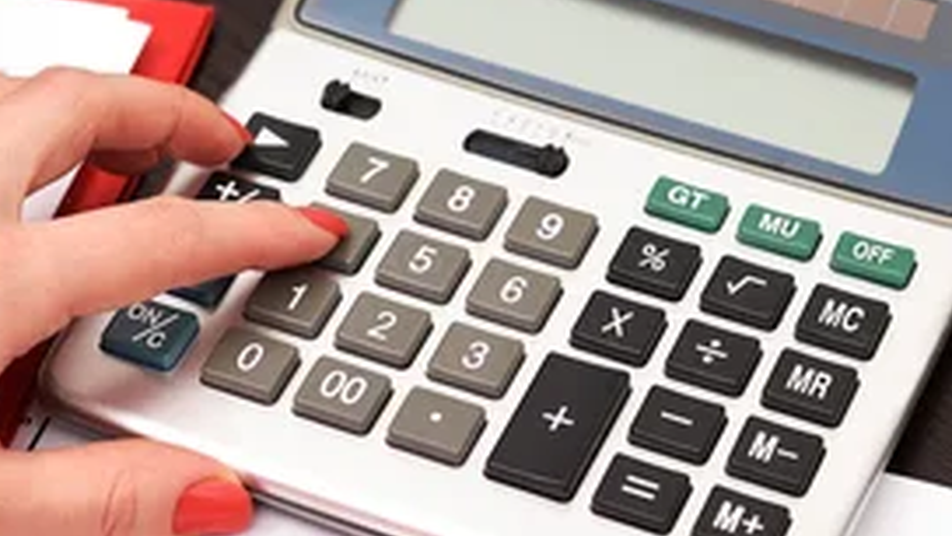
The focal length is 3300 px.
Estimate depth: the calculator keypad located at (586,366). In cm, please. Answer in a sentence. It's 61.4 cm away.
Distance from the calculator keypad located at (586,366) to the calculator display screen located at (673,22)? In cm, please. Answer in a sentence. That's roughly 8.9 cm.
What's the distance to the calculator located at (586,239) from the camera position? In cm, please. Answer in a sentence. That's 63.2 cm.
What is the true 3D distance from the plus key located at (558,429) to pixel (449,387)? In cm, please. Tell me briefly. Around 2.3 cm.
